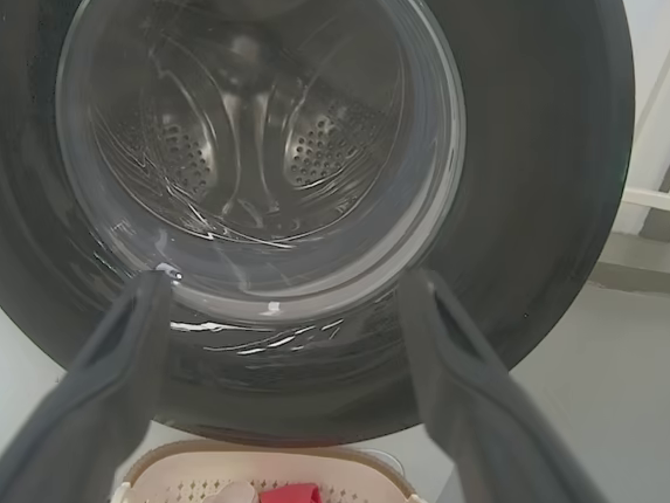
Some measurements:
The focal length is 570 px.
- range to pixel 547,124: 15.7 in.
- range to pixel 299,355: 20.1 in.
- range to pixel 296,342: 20.2 in.
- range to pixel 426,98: 18.0 in.
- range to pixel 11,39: 15.1 in.
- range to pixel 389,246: 20.1 in.
